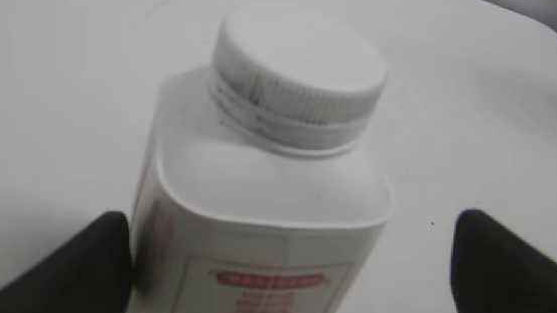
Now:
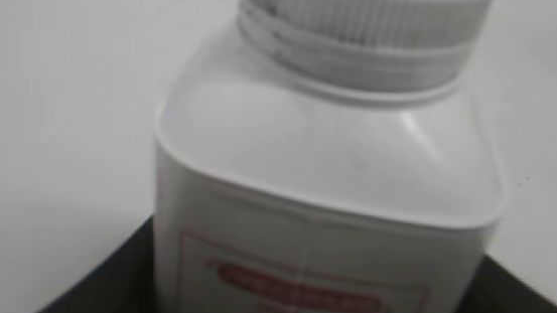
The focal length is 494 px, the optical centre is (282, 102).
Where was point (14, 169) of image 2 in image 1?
[59, 212]
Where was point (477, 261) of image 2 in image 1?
on the gripper
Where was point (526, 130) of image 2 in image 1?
[465, 158]
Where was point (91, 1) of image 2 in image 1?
[58, 5]
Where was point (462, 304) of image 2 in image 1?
on the gripper
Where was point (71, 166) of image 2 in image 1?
[114, 206]
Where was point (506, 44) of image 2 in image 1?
[433, 73]
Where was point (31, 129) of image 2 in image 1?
[58, 165]
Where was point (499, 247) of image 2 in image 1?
hidden
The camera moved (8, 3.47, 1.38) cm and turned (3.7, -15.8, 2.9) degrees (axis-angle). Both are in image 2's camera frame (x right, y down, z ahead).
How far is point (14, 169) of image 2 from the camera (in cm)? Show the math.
In image 1: (59, 212)
Lens distortion: small
Corrected for the turn = (59, 212) rotated by (-3.7, 15.8, -2.9) degrees = (212, 243)
Parallax in x = 212 - 14 = 198 px
Pixels from centre = 212 - 282 = -70 px
Depth = (focal length · move right - pixels from centre · move ahead) / parallax = (494 · 8 - (-70) · 1.38) / 198 = (3952 - (-96.6)) / 198 = 4048.6 / 198 = 20.4 cm
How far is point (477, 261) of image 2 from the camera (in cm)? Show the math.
In image 1: it moves with the camera, so can't triangulate
Depth by eye ≈ 9.2 cm
